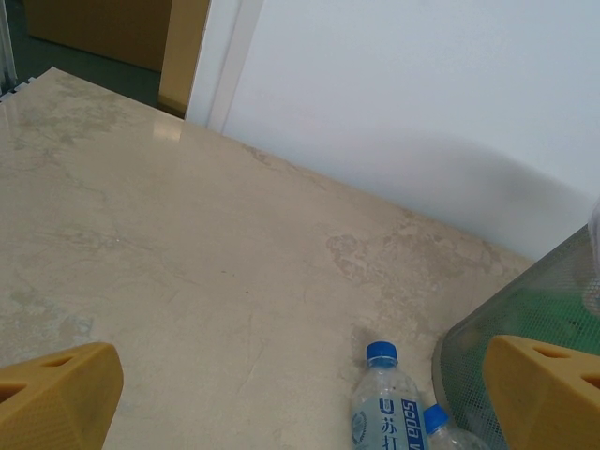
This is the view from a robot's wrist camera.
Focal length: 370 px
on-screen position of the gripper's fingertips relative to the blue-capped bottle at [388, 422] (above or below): Above
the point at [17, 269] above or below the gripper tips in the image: Above
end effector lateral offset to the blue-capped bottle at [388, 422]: Right: 3.1 inches
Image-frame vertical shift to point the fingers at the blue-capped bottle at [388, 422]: Down
